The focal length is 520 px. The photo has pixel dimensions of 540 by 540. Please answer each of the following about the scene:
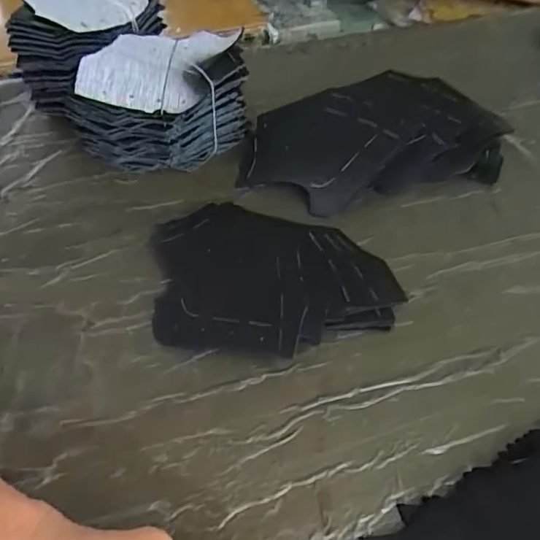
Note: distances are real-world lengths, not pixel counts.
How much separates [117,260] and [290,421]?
187 millimetres

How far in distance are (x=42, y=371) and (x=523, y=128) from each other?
19.93 inches

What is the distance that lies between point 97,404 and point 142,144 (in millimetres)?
230

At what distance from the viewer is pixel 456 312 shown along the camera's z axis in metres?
0.393

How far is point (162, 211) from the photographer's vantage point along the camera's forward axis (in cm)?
44.6

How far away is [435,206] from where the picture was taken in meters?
0.471

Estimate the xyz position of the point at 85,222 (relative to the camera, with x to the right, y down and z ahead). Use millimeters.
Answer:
(-155, -40, 436)

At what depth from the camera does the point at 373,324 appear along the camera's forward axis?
378 millimetres

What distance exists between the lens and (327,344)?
36.9cm

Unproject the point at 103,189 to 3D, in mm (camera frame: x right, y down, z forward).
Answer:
(-148, -72, 461)

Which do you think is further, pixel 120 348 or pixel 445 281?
pixel 445 281

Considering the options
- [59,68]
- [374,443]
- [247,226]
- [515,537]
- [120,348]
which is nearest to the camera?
[515,537]

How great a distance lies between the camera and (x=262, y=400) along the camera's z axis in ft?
1.115

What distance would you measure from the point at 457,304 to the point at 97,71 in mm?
340

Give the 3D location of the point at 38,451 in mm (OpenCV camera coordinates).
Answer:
(-138, 108, 309)

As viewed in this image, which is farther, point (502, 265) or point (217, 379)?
point (502, 265)

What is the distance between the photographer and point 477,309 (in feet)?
1.302

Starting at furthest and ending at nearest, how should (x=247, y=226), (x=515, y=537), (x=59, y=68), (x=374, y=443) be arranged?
(x=59, y=68) > (x=247, y=226) > (x=374, y=443) > (x=515, y=537)

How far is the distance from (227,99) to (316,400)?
0.912ft

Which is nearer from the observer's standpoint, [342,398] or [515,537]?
[515,537]

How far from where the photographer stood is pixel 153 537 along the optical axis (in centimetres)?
22.0

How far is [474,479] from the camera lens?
1.006 ft

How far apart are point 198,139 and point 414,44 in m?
0.337
